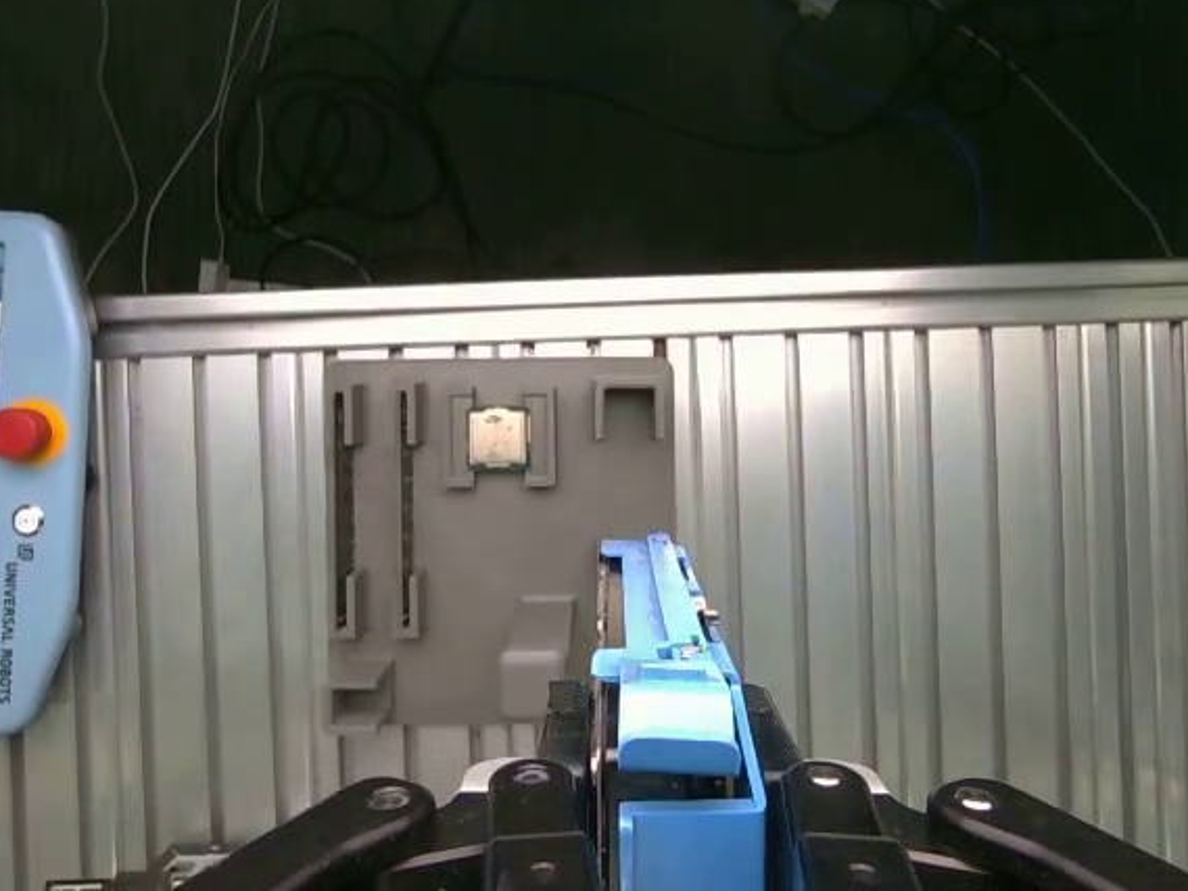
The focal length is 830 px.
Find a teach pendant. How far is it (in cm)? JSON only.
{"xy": [1, 495], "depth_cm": 45.6}
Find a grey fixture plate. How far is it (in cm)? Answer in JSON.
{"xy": [468, 579], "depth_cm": 48.6}
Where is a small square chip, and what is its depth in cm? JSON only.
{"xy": [500, 439], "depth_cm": 47.5}
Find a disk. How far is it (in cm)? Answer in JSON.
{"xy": [654, 610], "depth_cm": 17.5}
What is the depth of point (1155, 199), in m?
1.340
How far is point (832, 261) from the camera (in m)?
1.335
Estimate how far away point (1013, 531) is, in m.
0.499
